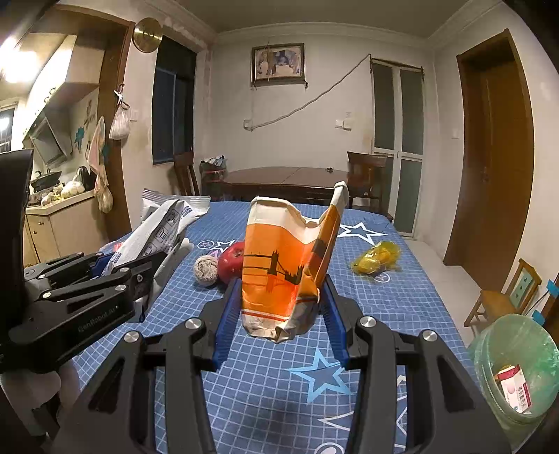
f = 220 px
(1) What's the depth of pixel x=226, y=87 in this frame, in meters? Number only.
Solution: 2.06
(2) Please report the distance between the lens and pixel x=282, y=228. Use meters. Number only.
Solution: 0.13
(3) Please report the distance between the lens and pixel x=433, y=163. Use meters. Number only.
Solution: 1.90
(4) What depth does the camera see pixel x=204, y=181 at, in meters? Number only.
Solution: 2.23
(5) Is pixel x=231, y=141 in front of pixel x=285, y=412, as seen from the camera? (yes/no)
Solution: no
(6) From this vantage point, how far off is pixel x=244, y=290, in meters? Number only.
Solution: 0.11
